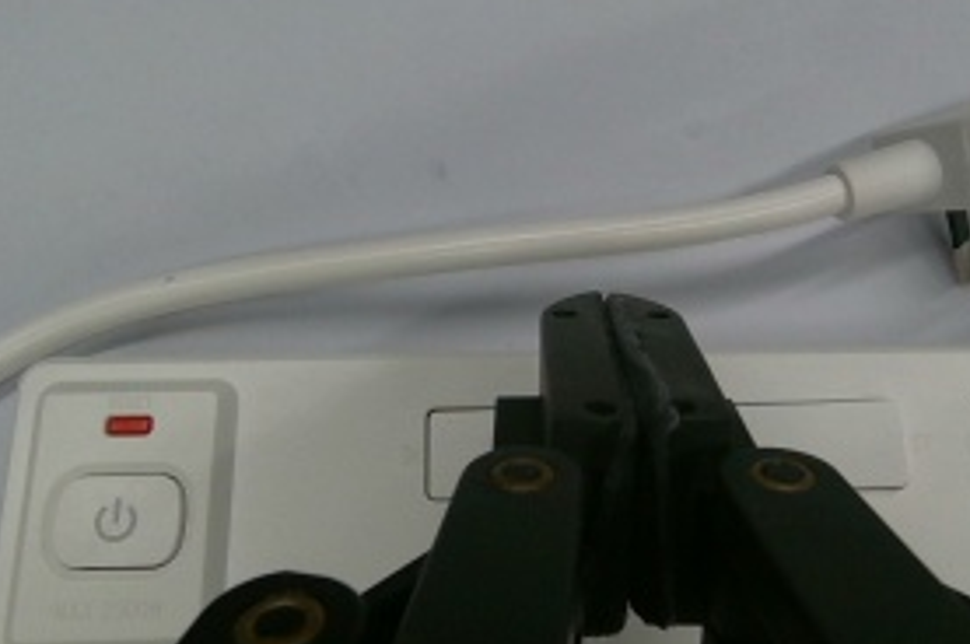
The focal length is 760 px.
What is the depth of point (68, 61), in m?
0.157
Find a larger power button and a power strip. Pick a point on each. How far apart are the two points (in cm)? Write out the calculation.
Larger power button: at (117, 516), depth ~ 10.8 cm
Power strip: at (211, 474), depth ~ 11.1 cm
Gap in the image plane ~ 1.3 cm
Depth gap = 11.1 - 10.8 = 0.3 cm
Straight-line distance = sqrt(gap in the image plane**2 + depth gap**2) = sqrt(1.3**2 + 0.3**2) = 1.3 cm
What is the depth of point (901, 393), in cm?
12.0
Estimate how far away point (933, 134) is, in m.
0.131
